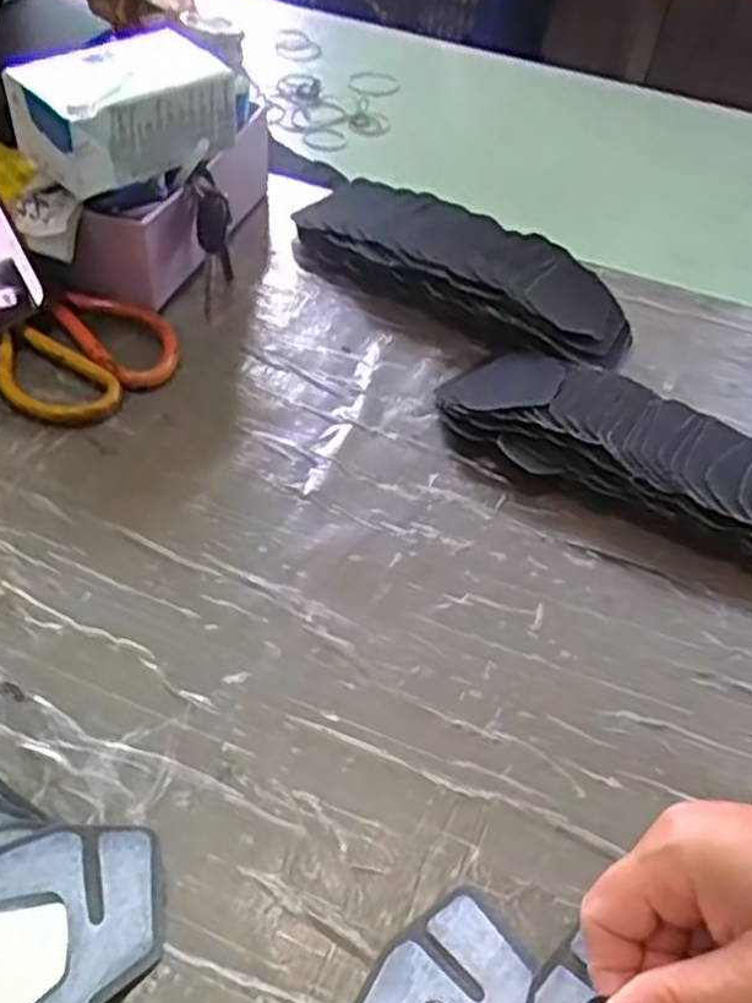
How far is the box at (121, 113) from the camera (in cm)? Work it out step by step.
Edges: (14, 139), (238, 79)
Actual span: about 12.6 cm
Apparent span = sqrt((238 - 14)^2 + (139 - 79)^2) = 232 px
Focal length: about 820 px
Distance = focal length * actual span / apparent span = 820 * 12.6 / 232 = 44.5 cm
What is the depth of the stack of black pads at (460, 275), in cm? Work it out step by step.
Edges: (295, 212), (631, 339)
Actual span: about 23.0 cm
Apparent span = sqrt((631 - 295)^2 + (339 - 212)^2) = 359 px
Distance = focal length * actual span / apparent span = 820 * 23.0 / 359 = 52.5 cm
